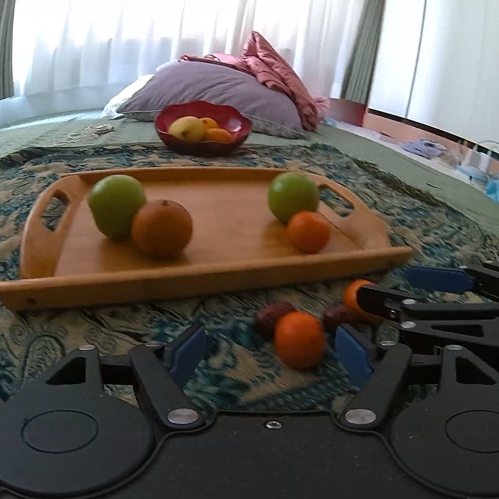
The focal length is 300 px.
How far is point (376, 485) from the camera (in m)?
0.039
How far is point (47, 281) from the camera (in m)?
0.163
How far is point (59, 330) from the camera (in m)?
0.162
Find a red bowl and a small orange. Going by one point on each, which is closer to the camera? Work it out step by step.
Red bowl: at (204, 129), depth ≈ 58.1 cm
Small orange: at (308, 231), depth ≈ 27.6 cm
Depths: 27.6 < 58.1
Closer: small orange
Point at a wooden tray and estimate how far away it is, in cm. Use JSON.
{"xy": [214, 276], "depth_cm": 21.2}
